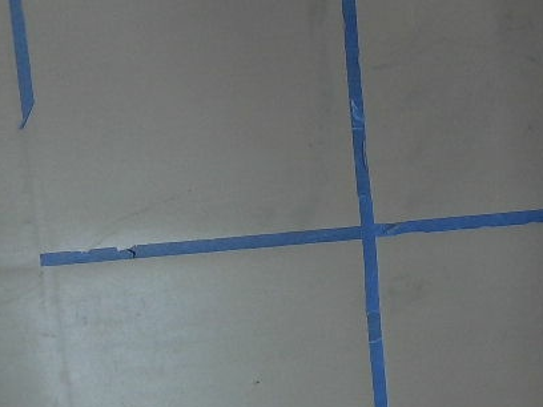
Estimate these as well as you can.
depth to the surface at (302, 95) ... 45.6 centimetres.
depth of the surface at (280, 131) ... 45.9 centimetres.
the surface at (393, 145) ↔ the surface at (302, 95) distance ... 7.6 centimetres.
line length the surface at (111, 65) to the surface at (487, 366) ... 36.1 centimetres.
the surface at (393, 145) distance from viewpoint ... 45.4 centimetres.
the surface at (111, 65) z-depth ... 46.4 centimetres.
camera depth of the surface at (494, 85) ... 44.6 centimetres.
